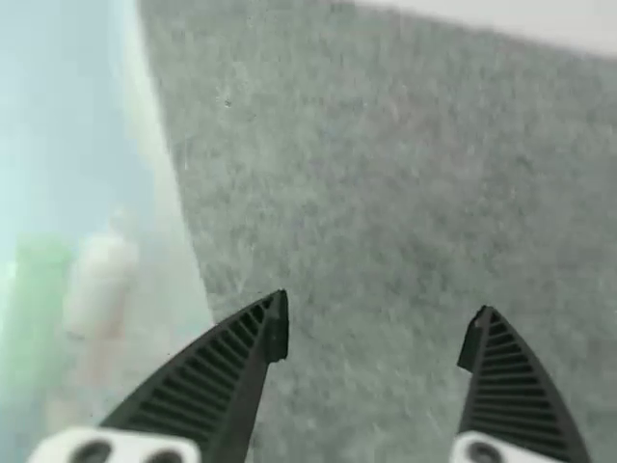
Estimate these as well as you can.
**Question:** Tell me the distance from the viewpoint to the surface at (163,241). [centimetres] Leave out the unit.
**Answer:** 28.3

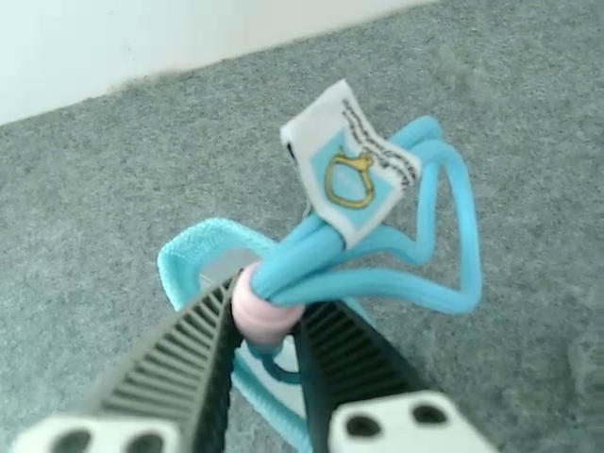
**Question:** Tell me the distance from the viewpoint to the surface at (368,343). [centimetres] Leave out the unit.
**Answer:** 9.6

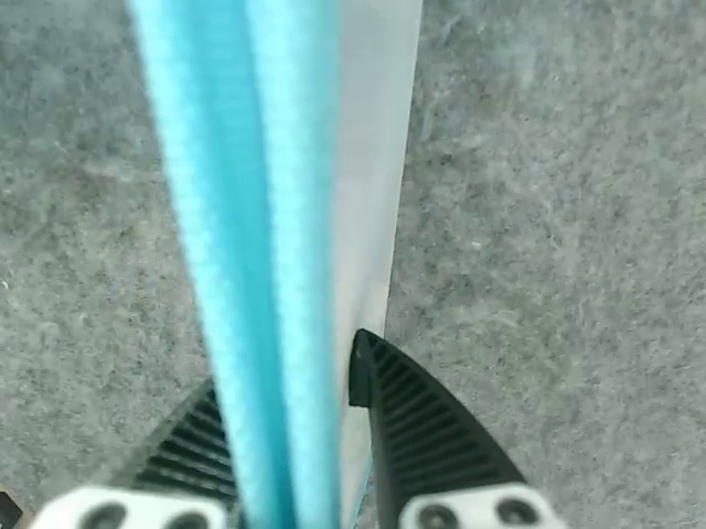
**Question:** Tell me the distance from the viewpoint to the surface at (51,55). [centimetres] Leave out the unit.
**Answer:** 14.3

